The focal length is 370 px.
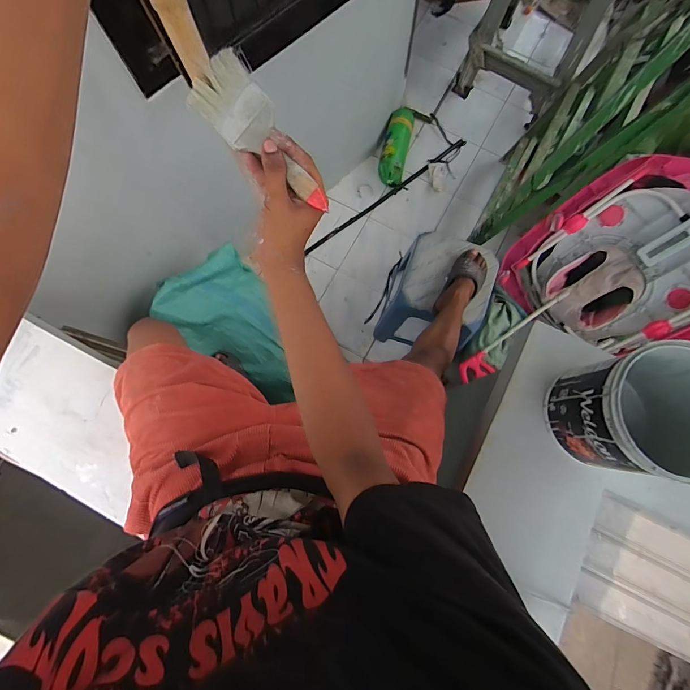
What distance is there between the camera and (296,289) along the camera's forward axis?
0.405 m

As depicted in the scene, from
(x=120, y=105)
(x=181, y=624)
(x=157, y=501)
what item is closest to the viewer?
(x=181, y=624)

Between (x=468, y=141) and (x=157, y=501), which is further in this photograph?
(x=468, y=141)

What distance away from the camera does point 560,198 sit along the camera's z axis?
45.52 inches

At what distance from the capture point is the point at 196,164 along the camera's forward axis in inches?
42.04

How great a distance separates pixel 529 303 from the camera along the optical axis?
134.1 cm

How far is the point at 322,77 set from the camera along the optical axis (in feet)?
4.644

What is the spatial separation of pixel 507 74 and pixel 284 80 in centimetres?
103.6

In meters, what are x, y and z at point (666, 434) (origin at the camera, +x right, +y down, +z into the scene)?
(0.530, 0.148, 0.610)

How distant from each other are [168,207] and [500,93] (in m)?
1.749

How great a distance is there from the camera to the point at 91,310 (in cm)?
109.4

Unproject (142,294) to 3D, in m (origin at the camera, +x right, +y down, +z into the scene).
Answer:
(-0.648, -0.160, 1.186)

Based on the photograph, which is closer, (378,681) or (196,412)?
(378,681)

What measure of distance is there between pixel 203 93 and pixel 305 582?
0.456 meters

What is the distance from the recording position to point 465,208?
1.708 meters

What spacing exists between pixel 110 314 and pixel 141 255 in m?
0.204

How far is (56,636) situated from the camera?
229 millimetres

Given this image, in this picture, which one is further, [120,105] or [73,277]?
[73,277]

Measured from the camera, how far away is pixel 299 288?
15.96 inches

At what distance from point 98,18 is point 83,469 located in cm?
86.7

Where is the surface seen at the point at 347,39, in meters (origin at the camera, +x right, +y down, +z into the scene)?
(0.009, -1.114, 1.350)

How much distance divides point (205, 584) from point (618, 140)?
1270mm

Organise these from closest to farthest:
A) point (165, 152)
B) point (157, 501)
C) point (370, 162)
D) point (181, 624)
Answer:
point (181, 624)
point (157, 501)
point (165, 152)
point (370, 162)
